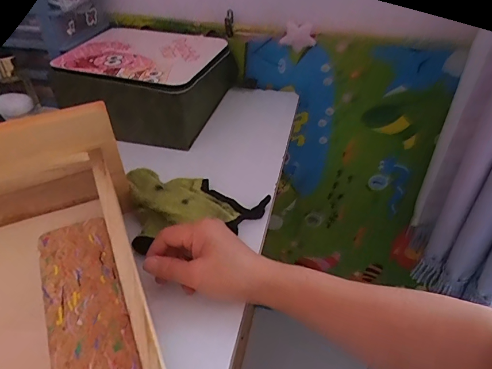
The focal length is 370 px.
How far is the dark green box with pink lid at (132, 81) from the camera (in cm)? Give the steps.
Edges: (50, 61), (231, 87)
True span: about 30.1 cm
Span in pixels = sqrt((231 - 50)^2 + (87 - 61)^2) = 183 px
Depth = focal length * true span / span in pixels = 370 * 30.1 / 183 = 60.9 cm
